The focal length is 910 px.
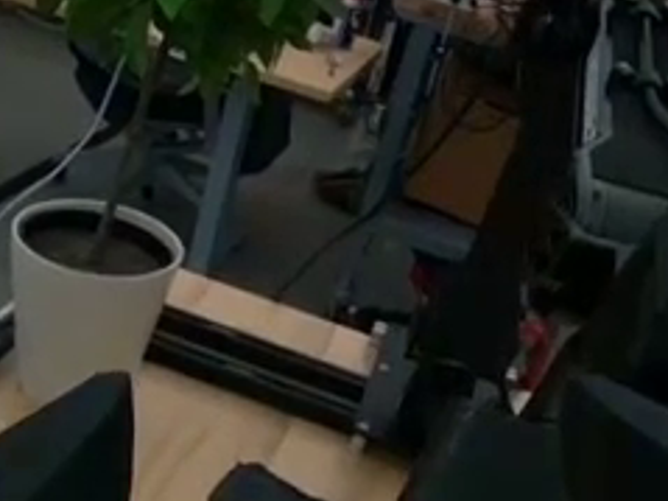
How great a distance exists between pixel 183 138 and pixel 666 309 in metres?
2.931

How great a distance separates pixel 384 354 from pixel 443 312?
18.1cm

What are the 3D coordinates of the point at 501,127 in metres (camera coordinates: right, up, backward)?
(0.491, 0.363, -2.720)

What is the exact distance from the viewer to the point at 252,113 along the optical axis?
8.634 feet

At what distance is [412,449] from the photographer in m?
0.795

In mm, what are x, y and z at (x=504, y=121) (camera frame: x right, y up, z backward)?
(497, 379, -2712)

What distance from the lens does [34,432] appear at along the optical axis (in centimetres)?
8.4

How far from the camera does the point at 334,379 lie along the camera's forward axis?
33.73 inches

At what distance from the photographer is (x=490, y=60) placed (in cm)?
263.3

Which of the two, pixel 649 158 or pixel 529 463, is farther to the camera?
pixel 649 158

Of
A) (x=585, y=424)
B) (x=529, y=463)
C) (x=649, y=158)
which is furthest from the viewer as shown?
(x=649, y=158)

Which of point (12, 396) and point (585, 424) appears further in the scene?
point (12, 396)

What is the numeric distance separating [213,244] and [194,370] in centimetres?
190.0

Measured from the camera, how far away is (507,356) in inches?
28.73

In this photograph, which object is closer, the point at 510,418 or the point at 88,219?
the point at 510,418

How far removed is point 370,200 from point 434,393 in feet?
6.631

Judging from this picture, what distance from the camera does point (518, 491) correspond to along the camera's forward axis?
0.745ft

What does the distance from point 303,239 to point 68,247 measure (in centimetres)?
254.1

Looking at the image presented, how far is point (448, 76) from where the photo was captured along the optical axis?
2700 mm

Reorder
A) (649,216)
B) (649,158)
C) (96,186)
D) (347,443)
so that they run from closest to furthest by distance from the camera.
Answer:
(649,216) → (649,158) → (347,443) → (96,186)

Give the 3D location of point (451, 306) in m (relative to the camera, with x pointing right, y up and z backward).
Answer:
(0.091, -0.044, -0.723)

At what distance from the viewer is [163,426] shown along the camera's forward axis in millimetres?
745

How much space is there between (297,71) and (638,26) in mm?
1841
